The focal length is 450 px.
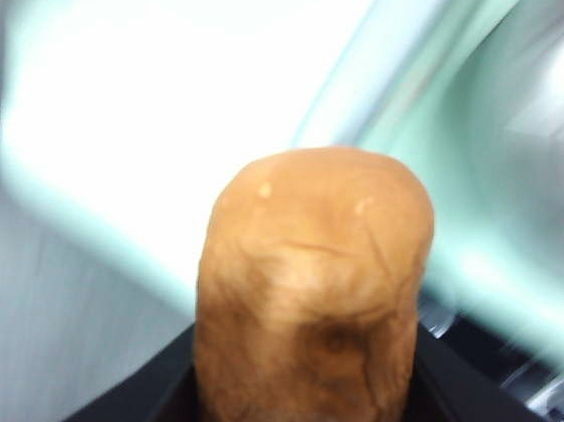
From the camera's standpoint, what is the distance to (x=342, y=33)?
183mm

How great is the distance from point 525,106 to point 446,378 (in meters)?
0.148

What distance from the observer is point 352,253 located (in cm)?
7.4

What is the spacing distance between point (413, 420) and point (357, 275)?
0.037 meters

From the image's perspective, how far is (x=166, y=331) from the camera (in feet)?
0.958

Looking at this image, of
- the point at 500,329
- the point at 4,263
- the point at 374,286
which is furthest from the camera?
the point at 4,263

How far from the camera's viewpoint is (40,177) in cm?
20.7

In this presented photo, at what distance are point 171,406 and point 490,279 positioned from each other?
18.9 centimetres

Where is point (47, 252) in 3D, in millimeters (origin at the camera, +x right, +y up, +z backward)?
(-149, -26, -297)

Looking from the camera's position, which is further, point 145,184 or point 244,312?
point 145,184

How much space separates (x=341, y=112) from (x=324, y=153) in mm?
76

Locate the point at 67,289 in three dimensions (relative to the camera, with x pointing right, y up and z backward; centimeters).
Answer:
(-13.7, -5.0, -29.7)

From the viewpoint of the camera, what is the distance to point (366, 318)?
74mm

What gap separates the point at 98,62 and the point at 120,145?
0.123 ft

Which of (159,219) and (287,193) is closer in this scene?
(287,193)

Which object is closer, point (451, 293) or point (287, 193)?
point (287, 193)

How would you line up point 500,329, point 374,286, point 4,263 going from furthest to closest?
point 4,263, point 500,329, point 374,286

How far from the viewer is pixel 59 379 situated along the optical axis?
297 millimetres

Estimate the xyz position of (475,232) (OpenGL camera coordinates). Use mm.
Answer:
(94, -10, -219)

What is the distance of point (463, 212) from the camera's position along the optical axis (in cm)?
21.9

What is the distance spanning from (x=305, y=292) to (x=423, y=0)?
12.8cm

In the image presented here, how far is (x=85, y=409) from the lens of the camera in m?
0.076

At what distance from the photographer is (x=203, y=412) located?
0.088 m
